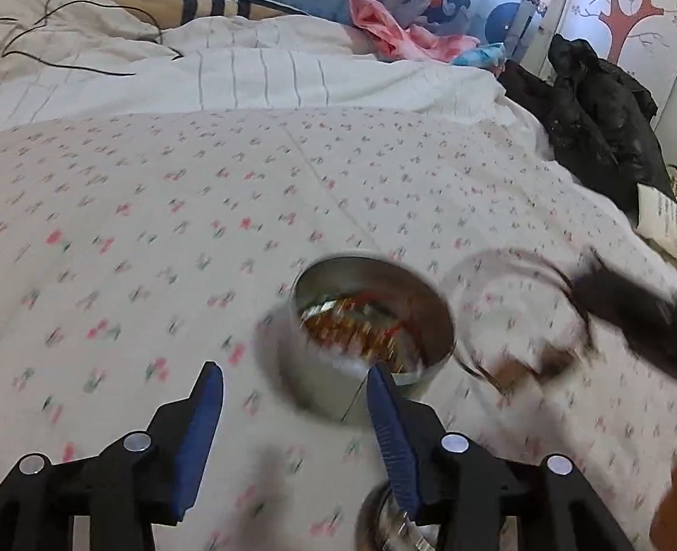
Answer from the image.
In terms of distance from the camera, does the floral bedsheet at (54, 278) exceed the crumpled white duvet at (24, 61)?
Nope
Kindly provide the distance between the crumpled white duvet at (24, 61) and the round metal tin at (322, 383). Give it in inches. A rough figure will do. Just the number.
28
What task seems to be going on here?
Sorting jewellery-like items with grippers
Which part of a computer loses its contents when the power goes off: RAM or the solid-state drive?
RAM
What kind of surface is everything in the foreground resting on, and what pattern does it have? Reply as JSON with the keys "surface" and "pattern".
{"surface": "bedsheet", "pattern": "small flowers"}
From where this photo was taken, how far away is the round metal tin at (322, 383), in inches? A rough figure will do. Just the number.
7
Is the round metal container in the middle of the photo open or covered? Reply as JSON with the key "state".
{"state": "open"}
